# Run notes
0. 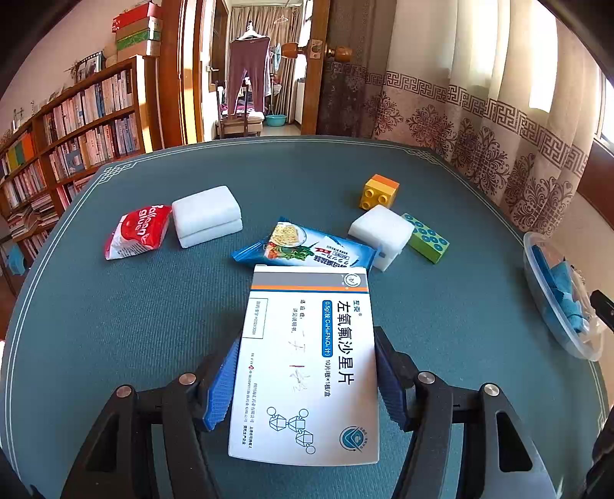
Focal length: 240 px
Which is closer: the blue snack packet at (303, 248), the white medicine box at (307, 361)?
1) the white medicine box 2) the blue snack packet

1

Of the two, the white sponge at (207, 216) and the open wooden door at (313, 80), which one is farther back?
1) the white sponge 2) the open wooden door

2

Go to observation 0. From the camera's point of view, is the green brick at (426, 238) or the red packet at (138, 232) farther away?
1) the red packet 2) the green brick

2

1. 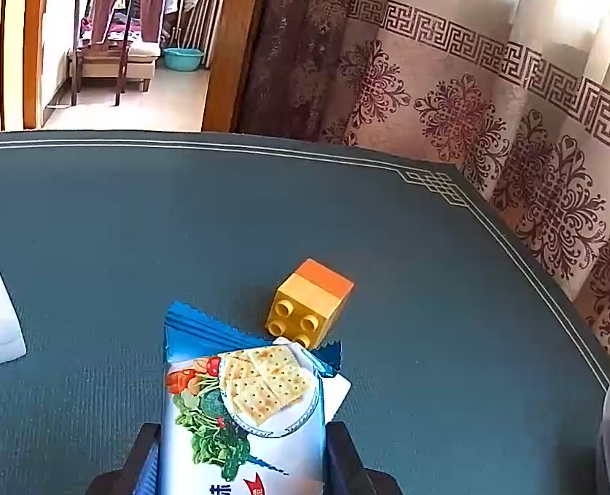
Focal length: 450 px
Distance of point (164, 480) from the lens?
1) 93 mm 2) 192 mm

1

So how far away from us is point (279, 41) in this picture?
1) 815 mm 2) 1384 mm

1

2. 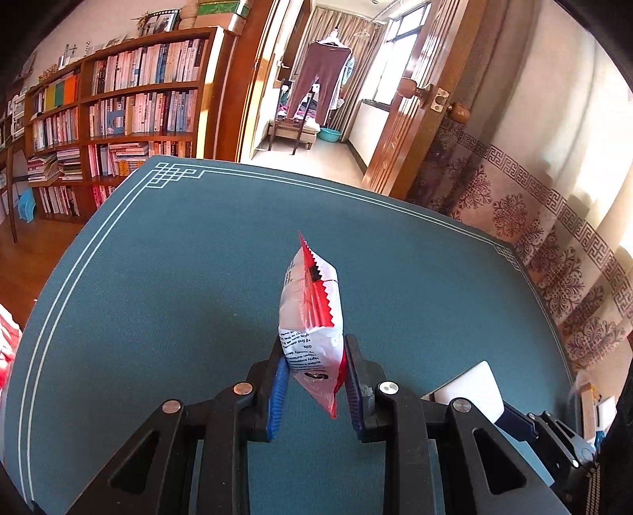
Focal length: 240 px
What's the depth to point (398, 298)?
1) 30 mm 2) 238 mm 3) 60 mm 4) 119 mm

2

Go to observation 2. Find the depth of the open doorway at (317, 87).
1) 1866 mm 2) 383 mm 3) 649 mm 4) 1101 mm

1

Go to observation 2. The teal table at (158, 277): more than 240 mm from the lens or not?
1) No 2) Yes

1

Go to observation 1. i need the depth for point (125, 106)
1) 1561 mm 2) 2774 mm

2

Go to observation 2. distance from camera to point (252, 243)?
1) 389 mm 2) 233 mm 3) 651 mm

2

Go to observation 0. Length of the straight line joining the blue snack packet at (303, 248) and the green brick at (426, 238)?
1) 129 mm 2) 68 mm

1

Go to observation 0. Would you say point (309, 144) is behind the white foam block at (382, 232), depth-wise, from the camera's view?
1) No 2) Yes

2

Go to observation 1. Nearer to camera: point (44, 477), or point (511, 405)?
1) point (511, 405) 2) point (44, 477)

2

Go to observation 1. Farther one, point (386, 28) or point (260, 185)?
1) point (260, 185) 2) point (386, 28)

2

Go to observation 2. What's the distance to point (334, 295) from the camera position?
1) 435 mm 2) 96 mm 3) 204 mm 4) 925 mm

2

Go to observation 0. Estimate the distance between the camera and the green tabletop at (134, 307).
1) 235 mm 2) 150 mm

2

